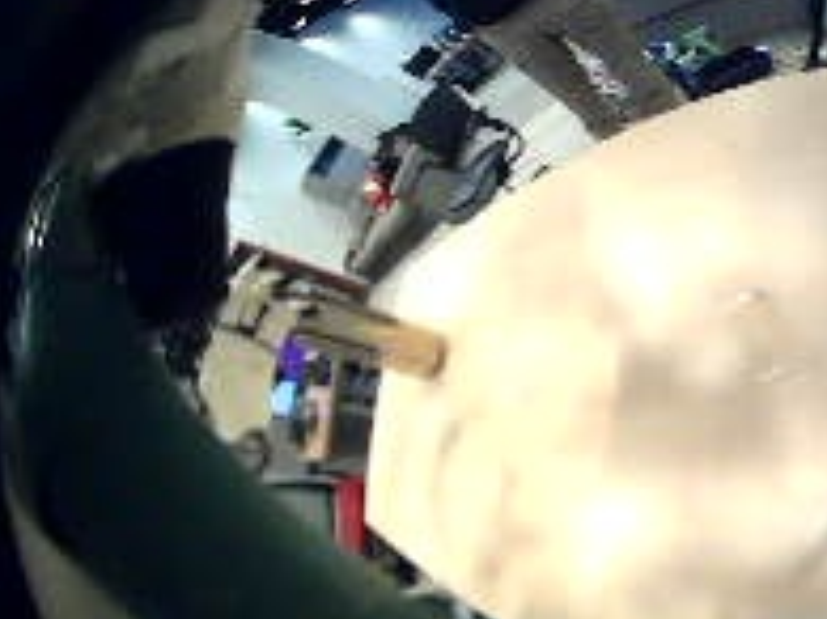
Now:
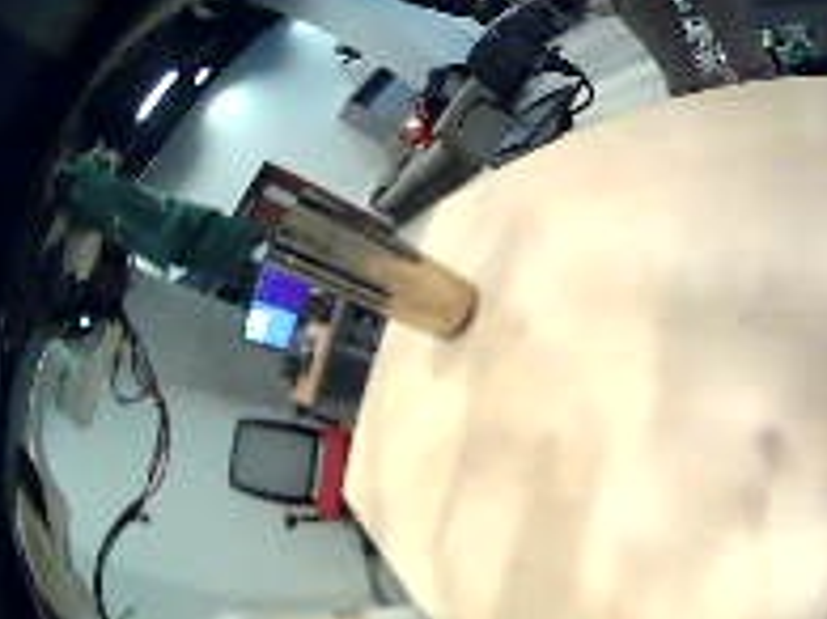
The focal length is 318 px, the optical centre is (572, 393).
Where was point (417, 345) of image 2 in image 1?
[409, 387]
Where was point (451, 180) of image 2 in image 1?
[414, 236]
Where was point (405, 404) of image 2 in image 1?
[406, 427]
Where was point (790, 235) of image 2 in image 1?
[607, 264]
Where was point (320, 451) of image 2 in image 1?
[336, 501]
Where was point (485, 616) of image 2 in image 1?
[475, 548]
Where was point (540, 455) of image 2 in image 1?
[492, 430]
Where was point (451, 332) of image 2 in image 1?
[431, 369]
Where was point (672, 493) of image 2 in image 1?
[557, 428]
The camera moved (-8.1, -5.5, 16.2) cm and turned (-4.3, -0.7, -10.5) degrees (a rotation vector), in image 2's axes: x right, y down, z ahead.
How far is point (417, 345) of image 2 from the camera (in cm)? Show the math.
In image 1: (409, 387)
Lens distortion: too large to triangulate
Estimated depth ≈ 47.2 cm
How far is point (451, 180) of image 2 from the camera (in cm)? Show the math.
In image 1: (414, 236)
Lens distortion: too large to triangulate
Estimated depth ≈ 260.8 cm
